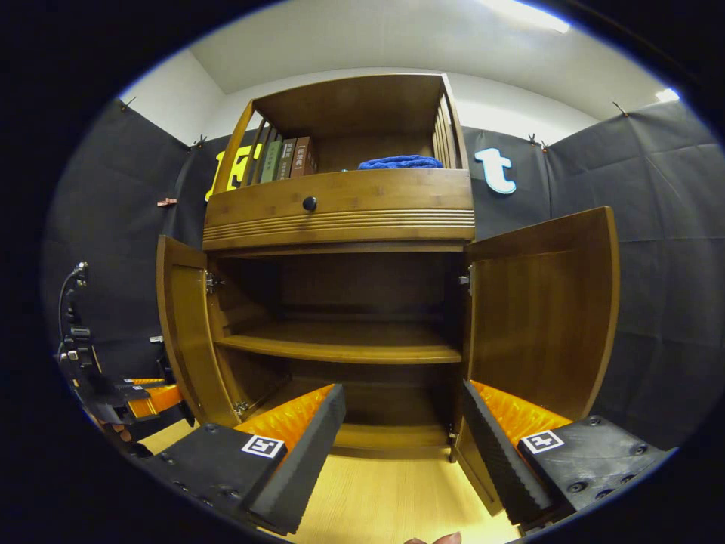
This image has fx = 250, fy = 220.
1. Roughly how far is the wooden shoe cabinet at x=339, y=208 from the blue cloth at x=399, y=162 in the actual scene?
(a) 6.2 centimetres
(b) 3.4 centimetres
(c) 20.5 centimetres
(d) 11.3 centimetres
(c) 20.5 centimetres
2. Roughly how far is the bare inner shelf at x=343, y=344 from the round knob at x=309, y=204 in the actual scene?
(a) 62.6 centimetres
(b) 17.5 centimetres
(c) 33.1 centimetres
(c) 33.1 centimetres
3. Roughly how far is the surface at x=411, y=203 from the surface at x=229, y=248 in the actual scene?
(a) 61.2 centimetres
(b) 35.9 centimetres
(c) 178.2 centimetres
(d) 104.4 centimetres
(b) 35.9 centimetres
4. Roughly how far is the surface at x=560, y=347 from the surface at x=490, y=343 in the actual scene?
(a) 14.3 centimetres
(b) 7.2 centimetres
(a) 14.3 centimetres
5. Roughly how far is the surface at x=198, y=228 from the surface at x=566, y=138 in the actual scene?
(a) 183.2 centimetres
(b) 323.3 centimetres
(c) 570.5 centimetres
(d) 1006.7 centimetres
(a) 183.2 centimetres
